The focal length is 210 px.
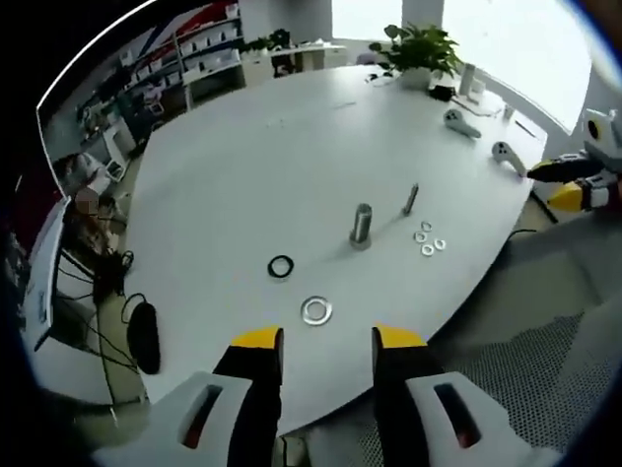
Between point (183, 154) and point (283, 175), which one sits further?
point (183, 154)

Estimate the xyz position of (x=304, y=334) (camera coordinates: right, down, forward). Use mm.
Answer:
(-9, 118, 224)

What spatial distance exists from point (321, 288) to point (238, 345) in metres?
0.179

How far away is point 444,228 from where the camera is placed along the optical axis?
284 millimetres

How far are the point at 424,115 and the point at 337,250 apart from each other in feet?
1.879

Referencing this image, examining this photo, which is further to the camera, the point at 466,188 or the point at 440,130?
the point at 440,130

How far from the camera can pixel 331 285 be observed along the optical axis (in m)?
0.256

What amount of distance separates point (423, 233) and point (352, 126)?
0.341 m

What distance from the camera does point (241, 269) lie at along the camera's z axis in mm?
280

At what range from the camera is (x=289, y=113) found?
1.812ft

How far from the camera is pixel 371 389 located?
0.599ft

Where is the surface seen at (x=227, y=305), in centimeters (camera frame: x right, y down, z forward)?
(-11.3, 9.5, 25.1)

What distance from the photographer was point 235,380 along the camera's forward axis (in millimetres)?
56

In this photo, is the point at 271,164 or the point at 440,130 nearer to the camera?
the point at 271,164

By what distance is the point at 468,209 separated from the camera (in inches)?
11.80

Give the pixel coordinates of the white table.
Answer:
(252, 164)

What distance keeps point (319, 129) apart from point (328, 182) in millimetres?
207

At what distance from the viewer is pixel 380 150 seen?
1.336 feet
